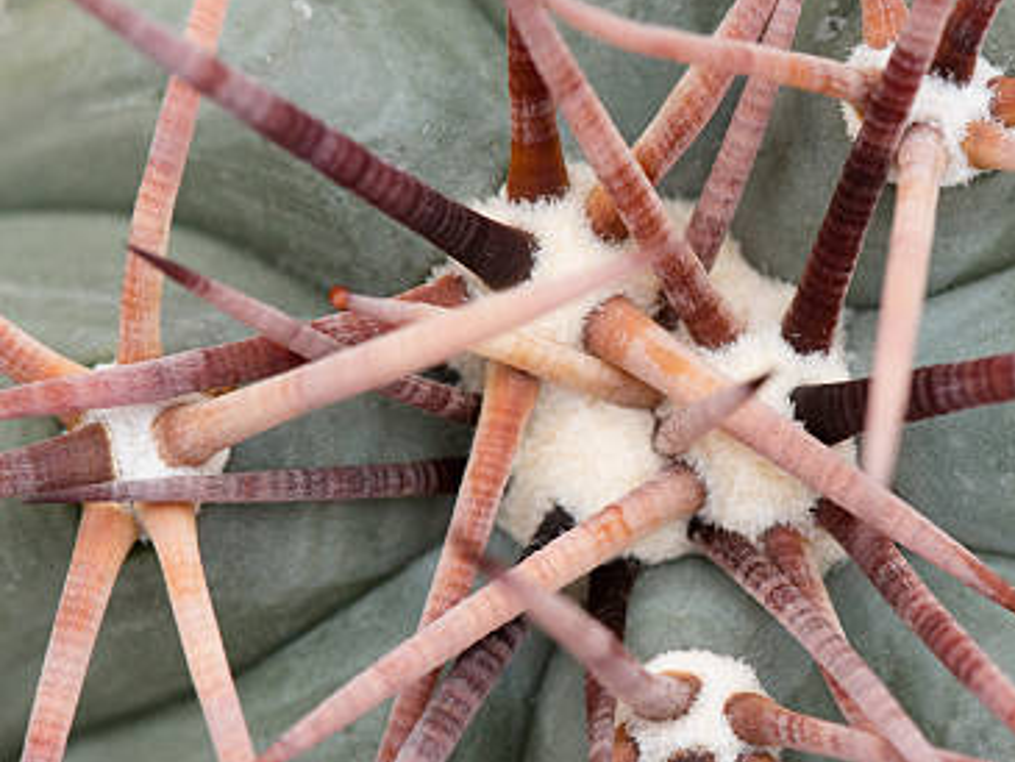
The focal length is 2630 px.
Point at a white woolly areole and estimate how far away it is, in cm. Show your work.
Location: (621, 438)
Edges: (482, 204), (821, 565)
Span in pixels = √((821 − 482)² + (565 − 204)²) = 495 px
True span ≈ 3.0 cm
Distance from the camera = focal length × true span ÷ span in pixels = 2630 × 3.0 ÷ 495 = 15.9 cm
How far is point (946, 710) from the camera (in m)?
0.163
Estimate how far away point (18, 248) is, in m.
0.169
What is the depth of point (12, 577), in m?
0.162
